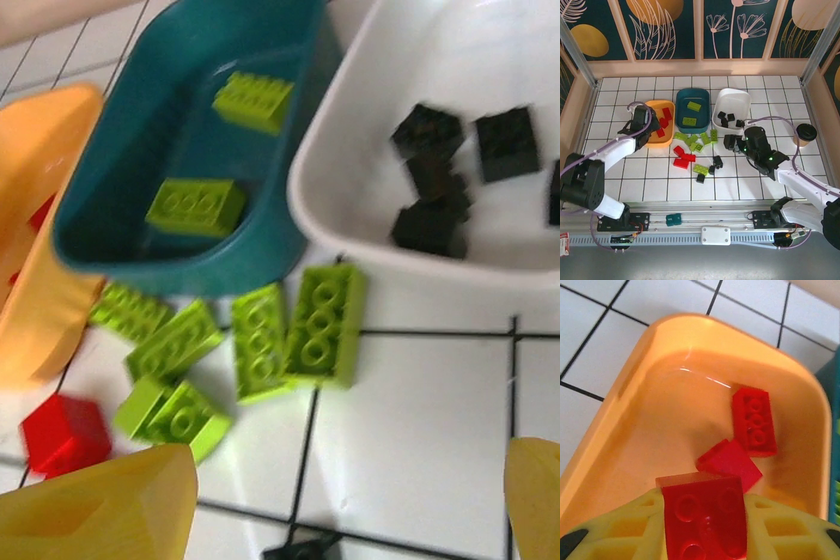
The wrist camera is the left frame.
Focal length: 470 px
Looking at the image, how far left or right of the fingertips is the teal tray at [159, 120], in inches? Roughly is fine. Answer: About 6 inches to the left, I think.
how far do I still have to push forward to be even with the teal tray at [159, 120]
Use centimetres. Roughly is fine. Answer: 32 centimetres along the approach axis.
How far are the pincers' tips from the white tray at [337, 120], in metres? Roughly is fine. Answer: About 0.21 metres straight-line.
